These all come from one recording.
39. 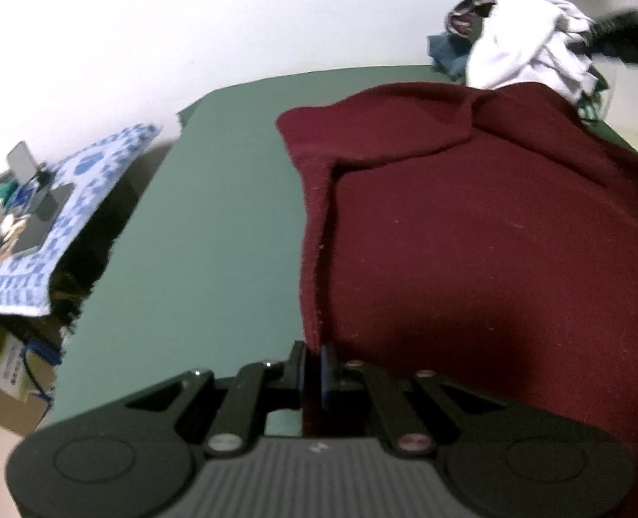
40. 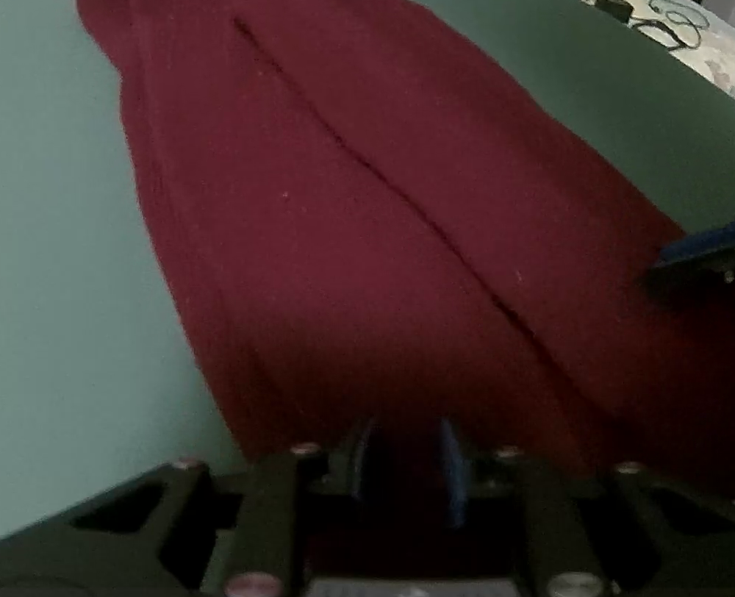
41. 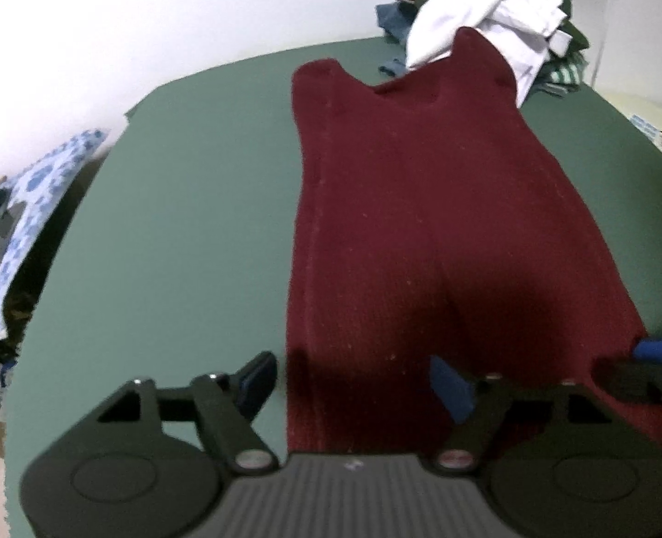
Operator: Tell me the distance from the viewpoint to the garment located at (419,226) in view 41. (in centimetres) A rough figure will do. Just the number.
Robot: 22
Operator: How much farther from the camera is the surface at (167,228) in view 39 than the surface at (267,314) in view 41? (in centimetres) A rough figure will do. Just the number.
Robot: 8
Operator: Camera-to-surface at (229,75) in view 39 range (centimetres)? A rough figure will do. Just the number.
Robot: 58
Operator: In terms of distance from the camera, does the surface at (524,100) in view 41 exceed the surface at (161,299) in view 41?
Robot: yep
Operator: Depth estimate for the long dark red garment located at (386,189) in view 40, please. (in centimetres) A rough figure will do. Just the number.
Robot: 24
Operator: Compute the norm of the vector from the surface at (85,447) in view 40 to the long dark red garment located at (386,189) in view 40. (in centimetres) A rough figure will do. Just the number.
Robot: 16
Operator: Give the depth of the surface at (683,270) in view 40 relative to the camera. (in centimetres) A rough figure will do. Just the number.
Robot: 19
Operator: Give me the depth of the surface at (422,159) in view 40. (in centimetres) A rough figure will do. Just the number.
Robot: 25
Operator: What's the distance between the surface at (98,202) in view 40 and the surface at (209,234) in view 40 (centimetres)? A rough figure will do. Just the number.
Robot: 7
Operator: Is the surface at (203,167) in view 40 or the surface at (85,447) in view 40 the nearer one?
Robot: surface at (85,447) in view 40
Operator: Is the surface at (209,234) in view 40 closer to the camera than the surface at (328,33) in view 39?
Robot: yep
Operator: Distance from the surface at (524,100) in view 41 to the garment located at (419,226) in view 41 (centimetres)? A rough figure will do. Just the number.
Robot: 29
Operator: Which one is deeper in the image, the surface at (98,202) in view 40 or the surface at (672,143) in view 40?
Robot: surface at (672,143) in view 40
